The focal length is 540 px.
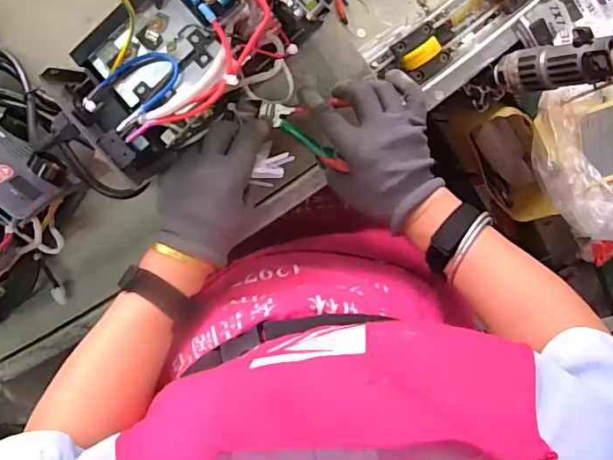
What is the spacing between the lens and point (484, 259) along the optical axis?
0.428 meters

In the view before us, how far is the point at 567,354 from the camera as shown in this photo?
1.172ft

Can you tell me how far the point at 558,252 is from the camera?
1.006 meters

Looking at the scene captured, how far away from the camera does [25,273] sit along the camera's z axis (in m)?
0.509

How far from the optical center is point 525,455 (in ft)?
0.771

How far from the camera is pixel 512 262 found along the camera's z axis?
16.57 inches

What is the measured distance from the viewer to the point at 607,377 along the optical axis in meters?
0.318

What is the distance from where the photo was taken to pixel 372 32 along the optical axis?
23.05 inches

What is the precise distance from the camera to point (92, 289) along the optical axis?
54.9 centimetres
